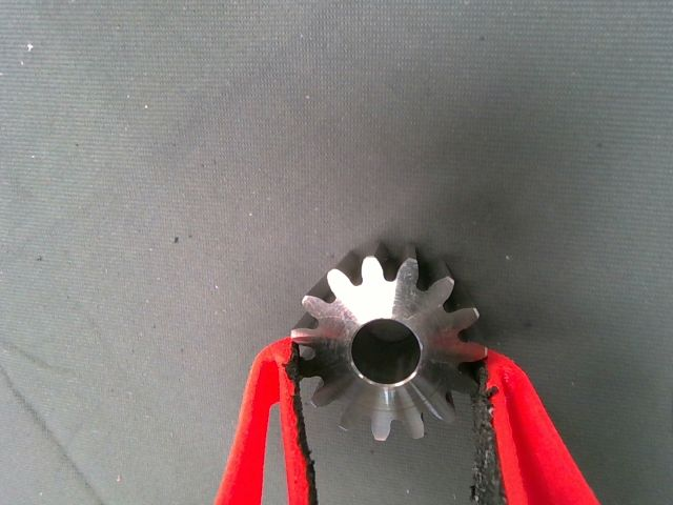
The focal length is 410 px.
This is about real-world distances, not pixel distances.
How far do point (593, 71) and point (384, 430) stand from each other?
9.4 centimetres

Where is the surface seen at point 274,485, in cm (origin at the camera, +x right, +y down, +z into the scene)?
(-2.2, 7.4, 13.0)

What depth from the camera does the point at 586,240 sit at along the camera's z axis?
9.9 cm

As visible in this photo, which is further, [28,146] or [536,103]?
[28,146]

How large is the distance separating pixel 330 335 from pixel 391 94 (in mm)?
60

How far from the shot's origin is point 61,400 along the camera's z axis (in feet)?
0.45

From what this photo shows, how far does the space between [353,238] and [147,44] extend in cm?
7.4

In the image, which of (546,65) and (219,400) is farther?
(219,400)

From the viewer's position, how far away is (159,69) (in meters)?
0.11

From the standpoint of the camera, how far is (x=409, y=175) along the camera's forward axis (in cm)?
10.3

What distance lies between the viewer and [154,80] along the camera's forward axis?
0.11 metres

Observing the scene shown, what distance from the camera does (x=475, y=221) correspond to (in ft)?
0.34

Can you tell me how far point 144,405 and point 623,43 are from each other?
0.16 meters

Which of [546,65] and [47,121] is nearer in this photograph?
[546,65]

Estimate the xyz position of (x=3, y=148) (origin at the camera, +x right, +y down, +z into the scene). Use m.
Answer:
(-0.100, -0.032, 0.119)

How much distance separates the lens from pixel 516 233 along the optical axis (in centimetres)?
10.2

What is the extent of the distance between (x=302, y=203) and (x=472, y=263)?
47mm

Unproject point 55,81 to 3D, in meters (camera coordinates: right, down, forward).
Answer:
(-0.080, -0.049, 0.112)

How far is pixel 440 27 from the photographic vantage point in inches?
3.73

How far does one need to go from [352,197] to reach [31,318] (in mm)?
113

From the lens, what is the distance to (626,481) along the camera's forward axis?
0.364ft
